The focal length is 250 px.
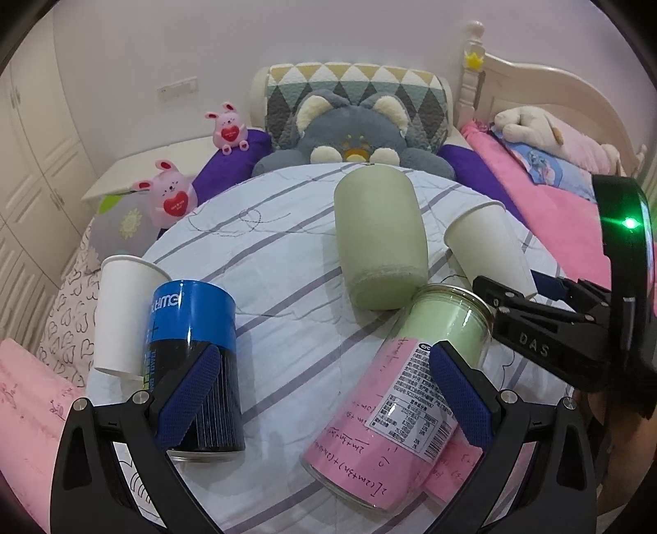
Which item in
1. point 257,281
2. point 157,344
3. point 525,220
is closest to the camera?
point 157,344

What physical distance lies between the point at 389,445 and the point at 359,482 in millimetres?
22

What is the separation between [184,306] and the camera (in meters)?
0.137

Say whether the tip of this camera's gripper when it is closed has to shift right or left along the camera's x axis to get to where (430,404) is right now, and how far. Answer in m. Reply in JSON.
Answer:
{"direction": "right", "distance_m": 0.050}

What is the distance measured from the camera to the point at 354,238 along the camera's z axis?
180 millimetres

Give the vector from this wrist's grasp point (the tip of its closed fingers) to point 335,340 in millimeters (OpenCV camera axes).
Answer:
(10, 18, 56)

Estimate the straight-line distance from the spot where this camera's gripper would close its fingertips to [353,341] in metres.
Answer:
0.063

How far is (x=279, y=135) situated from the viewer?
81.1 cm

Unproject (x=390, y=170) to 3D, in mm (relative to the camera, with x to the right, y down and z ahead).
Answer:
(57, -85, 199)

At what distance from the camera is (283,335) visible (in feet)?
0.619

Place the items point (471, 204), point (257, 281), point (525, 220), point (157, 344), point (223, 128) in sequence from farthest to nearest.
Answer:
point (223, 128) > point (525, 220) > point (471, 204) > point (257, 281) > point (157, 344)

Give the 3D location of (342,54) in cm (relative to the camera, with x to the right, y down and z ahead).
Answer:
(7.6, -84.6, 72.3)

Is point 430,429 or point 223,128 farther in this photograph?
point 223,128

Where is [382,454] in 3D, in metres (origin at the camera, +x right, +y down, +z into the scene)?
(0.026, 0.080, 0.087)

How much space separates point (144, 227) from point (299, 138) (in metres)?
0.626

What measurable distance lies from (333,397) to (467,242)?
0.161 metres

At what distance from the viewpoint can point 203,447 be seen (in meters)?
0.095

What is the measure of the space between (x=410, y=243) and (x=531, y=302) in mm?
94

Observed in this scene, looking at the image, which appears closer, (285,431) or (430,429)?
(430,429)

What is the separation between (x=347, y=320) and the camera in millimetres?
196

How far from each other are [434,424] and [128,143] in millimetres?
1728

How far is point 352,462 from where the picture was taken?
3.40 inches

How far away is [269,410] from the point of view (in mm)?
153

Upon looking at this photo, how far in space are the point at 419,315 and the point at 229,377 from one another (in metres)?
0.119

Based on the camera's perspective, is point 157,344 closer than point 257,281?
Yes

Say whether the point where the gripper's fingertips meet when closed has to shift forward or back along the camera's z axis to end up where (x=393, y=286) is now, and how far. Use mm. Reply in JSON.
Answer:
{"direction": "forward", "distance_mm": 34}

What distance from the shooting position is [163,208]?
432mm
